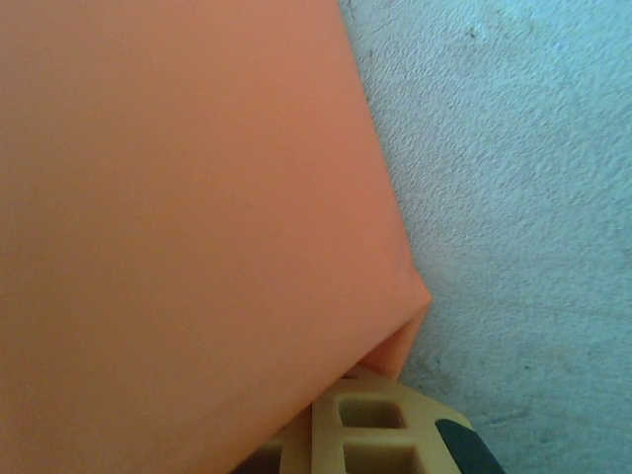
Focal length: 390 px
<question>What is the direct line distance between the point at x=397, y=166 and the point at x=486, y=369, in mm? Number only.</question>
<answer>42</answer>
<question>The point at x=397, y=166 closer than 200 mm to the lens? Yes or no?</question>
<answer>yes</answer>
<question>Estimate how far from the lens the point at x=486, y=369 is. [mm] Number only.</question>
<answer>73</answer>
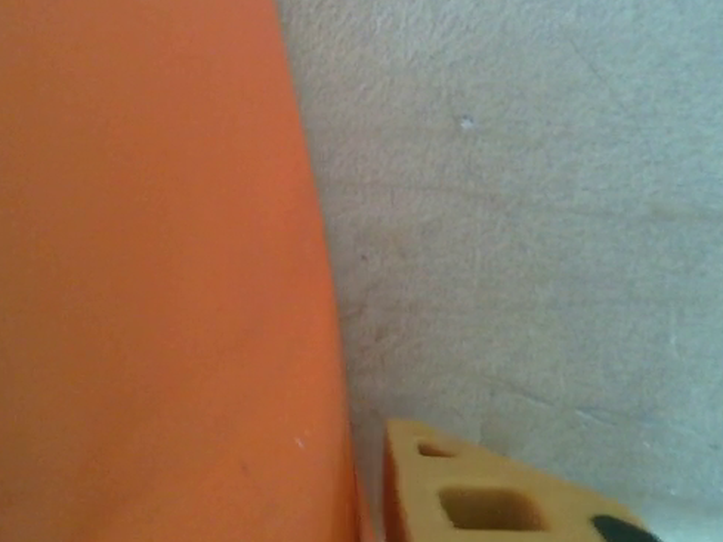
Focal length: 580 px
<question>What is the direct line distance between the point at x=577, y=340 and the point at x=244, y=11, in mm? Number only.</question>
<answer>69</answer>
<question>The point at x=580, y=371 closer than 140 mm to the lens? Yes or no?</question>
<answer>yes</answer>
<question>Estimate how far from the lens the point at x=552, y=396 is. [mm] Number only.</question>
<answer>92</answer>
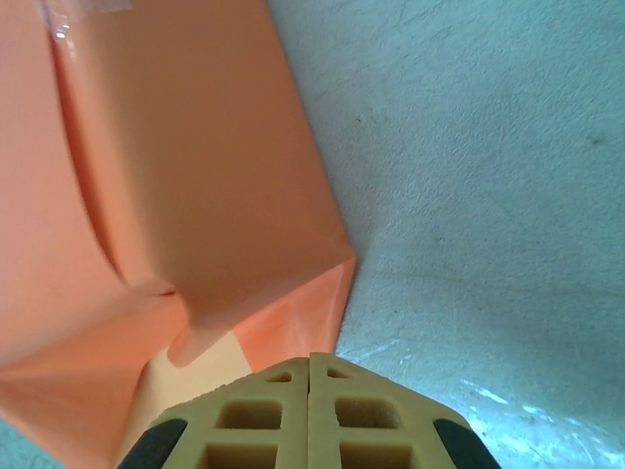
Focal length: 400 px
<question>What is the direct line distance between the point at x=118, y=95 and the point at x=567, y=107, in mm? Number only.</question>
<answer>106</answer>
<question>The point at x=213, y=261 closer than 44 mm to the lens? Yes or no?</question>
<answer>no</answer>
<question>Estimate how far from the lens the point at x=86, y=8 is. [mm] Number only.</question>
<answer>95</answer>
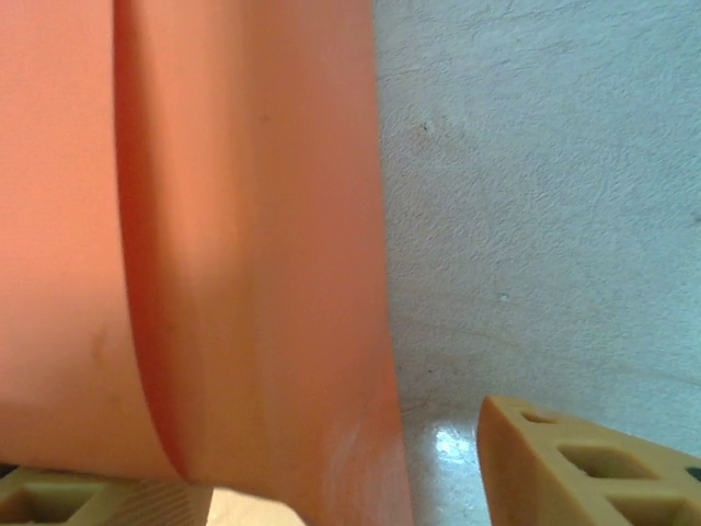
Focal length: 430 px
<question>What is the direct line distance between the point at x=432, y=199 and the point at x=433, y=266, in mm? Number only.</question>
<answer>16</answer>
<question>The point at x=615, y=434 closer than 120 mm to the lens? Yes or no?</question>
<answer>yes</answer>
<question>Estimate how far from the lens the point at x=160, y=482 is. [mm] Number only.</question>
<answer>66</answer>
